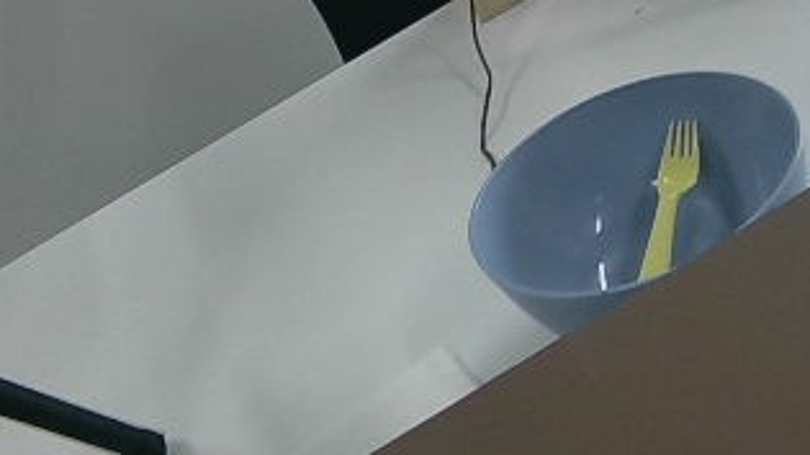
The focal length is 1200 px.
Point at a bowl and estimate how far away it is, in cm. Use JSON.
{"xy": [561, 219], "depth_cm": 73.1}
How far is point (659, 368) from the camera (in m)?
0.532
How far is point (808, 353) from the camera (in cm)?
50.1
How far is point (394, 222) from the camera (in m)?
0.927
